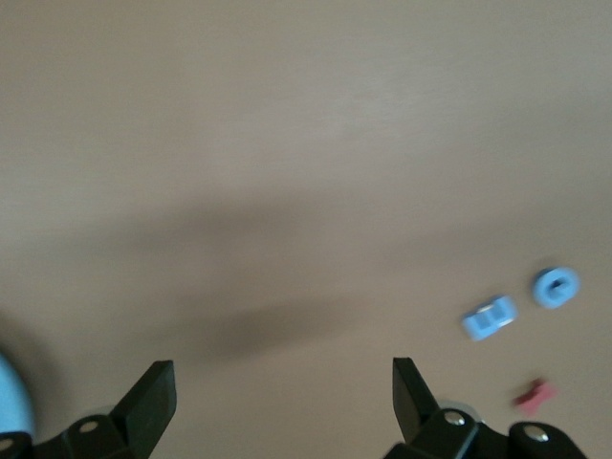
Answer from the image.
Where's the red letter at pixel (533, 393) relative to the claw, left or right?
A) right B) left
A) right

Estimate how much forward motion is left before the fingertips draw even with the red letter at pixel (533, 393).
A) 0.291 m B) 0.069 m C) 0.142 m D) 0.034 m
C) 0.142 m

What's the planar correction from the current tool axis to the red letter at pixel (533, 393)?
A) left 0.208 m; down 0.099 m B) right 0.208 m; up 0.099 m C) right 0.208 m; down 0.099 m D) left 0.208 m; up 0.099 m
C) right 0.208 m; down 0.099 m

